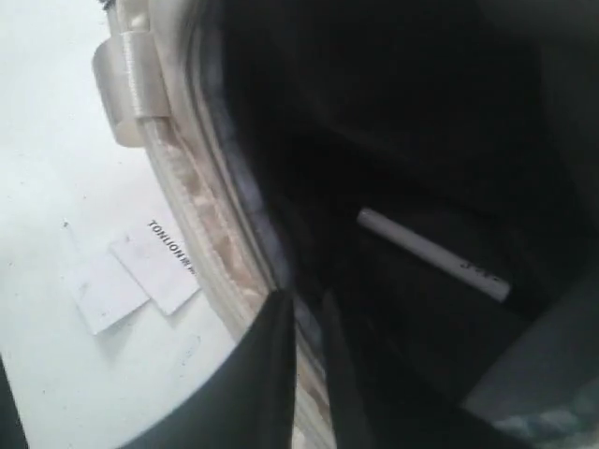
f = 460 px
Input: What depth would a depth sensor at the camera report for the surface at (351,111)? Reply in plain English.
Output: 257 millimeters, roughly.
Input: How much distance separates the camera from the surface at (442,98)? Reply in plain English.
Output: The depth is 263 millimeters.
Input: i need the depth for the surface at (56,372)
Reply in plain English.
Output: Estimated at 322 millimeters.
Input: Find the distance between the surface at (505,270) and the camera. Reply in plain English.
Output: That's 279 millimeters.
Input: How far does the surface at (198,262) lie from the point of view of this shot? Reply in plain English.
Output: Its depth is about 198 millimeters.
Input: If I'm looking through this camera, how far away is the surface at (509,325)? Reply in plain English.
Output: I'd estimate 274 millimeters.
